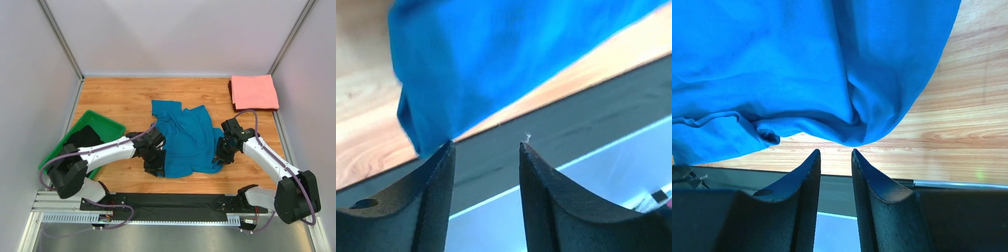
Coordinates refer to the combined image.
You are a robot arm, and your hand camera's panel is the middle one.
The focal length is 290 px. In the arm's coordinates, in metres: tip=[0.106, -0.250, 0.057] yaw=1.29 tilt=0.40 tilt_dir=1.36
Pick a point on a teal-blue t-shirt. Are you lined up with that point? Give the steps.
Teal-blue t-shirt: at (491, 26)
Where the gripper would land: (455, 86)
Offset right in the picture: about 0.011 m
Offset up in the picture: about 0.057 m
Picture right, in the arm's axes = (cos(yaw), sin(yaw)) = (cos(1.29), sin(1.29)) = (0.277, 0.961)
Picture up, in the arm's axes = (-sin(yaw), cos(yaw)) = (-0.961, 0.277)
Move = offset right * picture right + offset up * picture up = 0.011 * (0.277, 0.961) + 0.057 * (-0.961, 0.277) = (-0.052, 0.026) m
New position = tip + move = (0.106, -0.250) + (-0.052, 0.026) = (0.054, -0.224) m
Distance to move = sqrt((-0.052)^2 + 0.026^2) = 0.058 m
Lined up (within 0.02 m)? 0.058 >= 0.02, so no
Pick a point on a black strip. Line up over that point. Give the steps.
Black strip: at (602, 107)
Where the gripper would land: (455, 86)
Offset right in the picture: about 0.138 m
Offset up in the picture: about -0.076 m
Picture right, in the arm's axes = (cos(yaw), sin(yaw)) = (cos(1.29), sin(1.29)) = (0.277, 0.961)
Picture up, in the arm's axes = (-sin(yaw), cos(yaw)) = (-0.961, 0.277)
Move = offset right * picture right + offset up * picture up = 0.138 * (0.277, 0.961) + (-0.076) * (-0.961, 0.277) = (0.111, 0.112) m
New position = tip + move = (0.106, -0.250) + (0.111, 0.112) = (0.217, -0.138) m
Distance to move = sqrt(0.111^2 + 0.112^2) = 0.158 m
Lined up already (within 0.02 m)? 0.158 >= 0.02, so no
